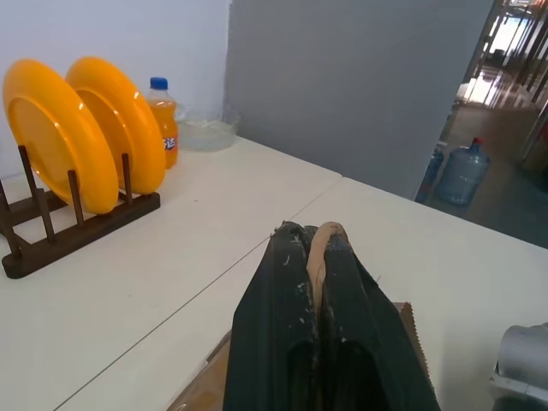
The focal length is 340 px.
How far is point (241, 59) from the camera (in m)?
0.827
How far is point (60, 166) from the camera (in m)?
0.380
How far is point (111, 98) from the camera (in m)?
0.380
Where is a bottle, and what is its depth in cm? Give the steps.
Position in the image: (163, 104)
Edges: (154, 77), (177, 155)
Size in pixels = sqrt((177 - 154)**2 + (155 - 77)**2) = 81 px
Actual size ~ 14.0 cm
Depth = focal length * actual size / size in pixels = 340 * 14.0 / 81 = 58.8 cm
